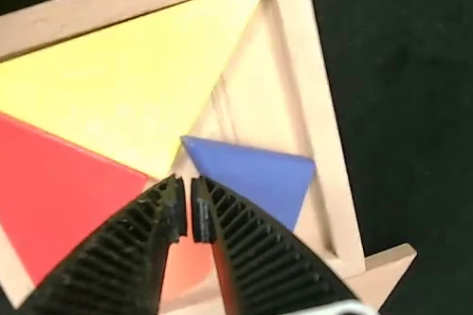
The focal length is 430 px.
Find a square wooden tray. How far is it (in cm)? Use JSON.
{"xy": [114, 5], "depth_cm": 12.5}
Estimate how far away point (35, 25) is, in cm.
12.4
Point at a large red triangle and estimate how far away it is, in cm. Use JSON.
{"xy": [28, 185], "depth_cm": 13.8}
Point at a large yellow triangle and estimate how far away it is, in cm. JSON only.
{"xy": [114, 81], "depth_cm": 13.1}
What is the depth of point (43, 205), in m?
0.140
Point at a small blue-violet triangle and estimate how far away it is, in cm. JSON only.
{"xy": [260, 180], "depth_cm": 14.4}
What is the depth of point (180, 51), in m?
0.131
